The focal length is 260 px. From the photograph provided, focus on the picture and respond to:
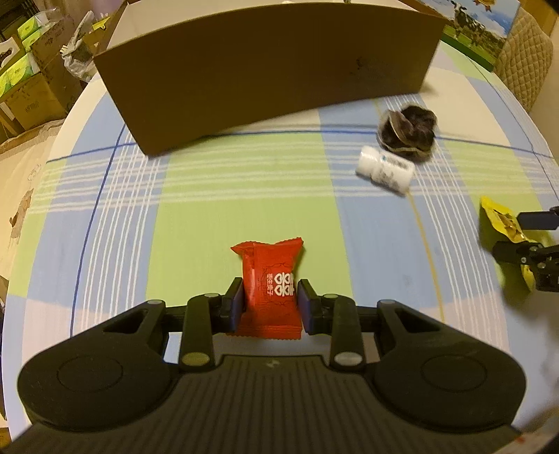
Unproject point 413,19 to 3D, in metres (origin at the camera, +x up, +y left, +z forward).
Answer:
(0.195, -0.136, 0.166)

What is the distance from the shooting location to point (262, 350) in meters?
0.147

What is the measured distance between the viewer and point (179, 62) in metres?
0.155

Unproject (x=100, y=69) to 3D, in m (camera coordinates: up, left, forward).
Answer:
(0.107, 0.121, 0.130)

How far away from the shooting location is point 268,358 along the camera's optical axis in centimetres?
6.1

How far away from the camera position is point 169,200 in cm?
20.6

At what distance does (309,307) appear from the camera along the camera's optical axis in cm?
10.8

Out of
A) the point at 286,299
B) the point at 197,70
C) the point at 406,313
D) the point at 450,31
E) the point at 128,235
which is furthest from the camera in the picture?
the point at 450,31

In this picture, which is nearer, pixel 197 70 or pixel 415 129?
pixel 197 70

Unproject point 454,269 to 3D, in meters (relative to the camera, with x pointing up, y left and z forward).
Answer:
(-0.039, -0.147, 0.171)

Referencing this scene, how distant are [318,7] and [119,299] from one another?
0.268m

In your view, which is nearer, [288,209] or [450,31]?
[288,209]

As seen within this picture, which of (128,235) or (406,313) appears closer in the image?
(406,313)

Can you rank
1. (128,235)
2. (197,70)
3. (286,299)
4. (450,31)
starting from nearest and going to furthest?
(286,299), (197,70), (128,235), (450,31)

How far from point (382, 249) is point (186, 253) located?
5.75 inches

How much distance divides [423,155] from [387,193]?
0.057 metres

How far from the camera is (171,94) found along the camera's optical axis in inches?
6.96

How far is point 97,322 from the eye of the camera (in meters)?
0.156

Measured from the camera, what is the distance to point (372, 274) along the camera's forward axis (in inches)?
6.84

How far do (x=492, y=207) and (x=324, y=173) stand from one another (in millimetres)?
171

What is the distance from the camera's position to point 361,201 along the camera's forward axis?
20.2cm

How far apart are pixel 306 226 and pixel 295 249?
1.59 inches

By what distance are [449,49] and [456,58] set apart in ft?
0.140
